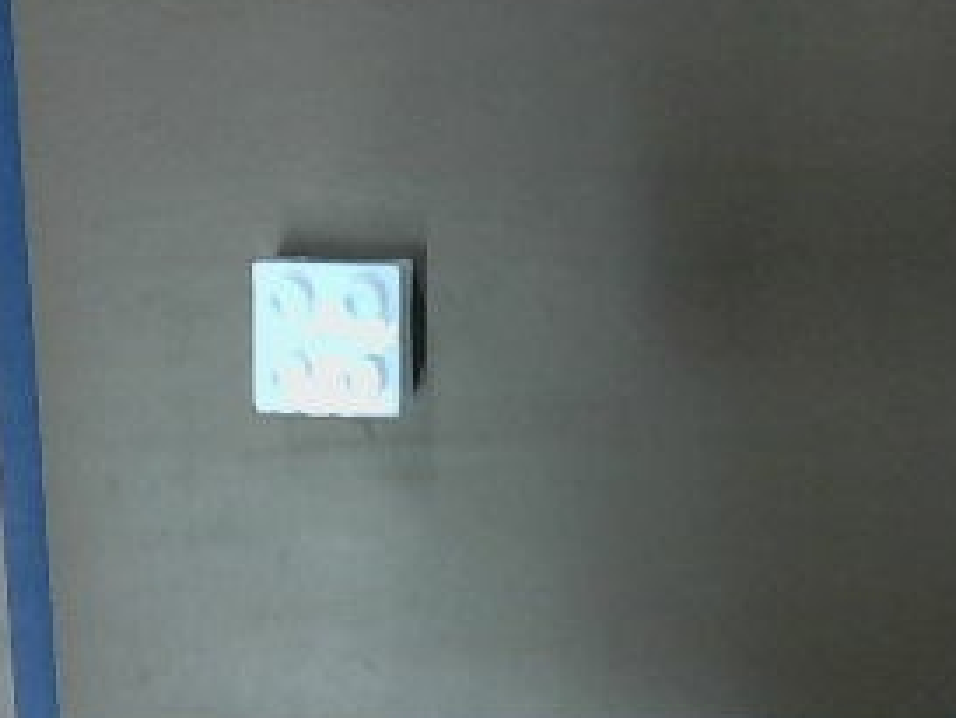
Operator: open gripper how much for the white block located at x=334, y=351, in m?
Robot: 0.033m
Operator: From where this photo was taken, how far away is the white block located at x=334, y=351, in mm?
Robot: 351mm
